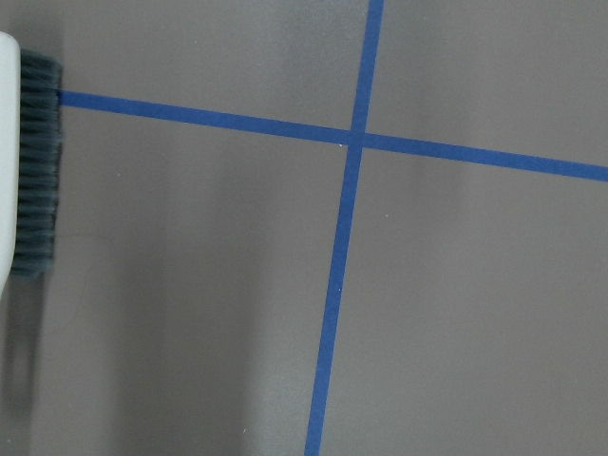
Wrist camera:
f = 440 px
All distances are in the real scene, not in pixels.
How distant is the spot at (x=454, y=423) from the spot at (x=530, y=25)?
~275 mm
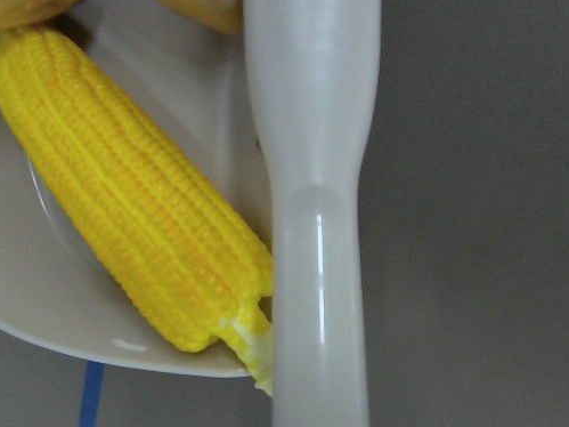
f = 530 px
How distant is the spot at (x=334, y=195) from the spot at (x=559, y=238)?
~117 mm
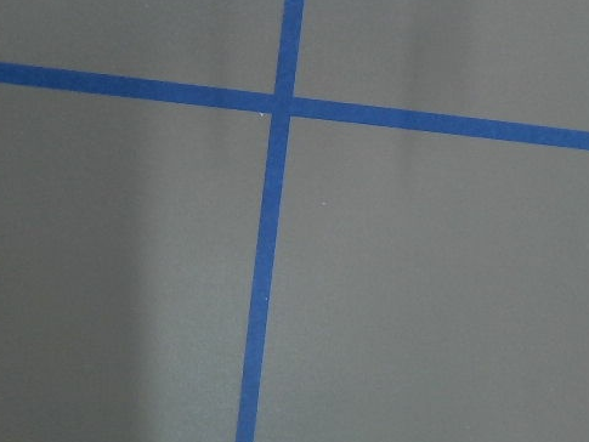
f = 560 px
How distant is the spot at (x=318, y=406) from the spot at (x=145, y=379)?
~95 mm
